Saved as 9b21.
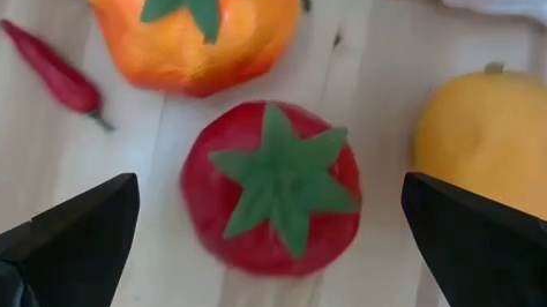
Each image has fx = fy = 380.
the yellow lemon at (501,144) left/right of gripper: right
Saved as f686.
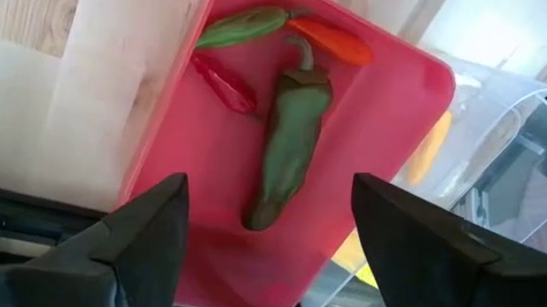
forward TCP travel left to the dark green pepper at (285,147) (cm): 10.3
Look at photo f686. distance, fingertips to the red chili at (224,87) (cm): 11.7
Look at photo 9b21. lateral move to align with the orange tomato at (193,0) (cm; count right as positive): -2.5
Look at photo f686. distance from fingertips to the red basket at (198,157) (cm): 14.3
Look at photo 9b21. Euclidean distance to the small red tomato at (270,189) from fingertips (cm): 0.5
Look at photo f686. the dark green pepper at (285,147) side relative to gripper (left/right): right
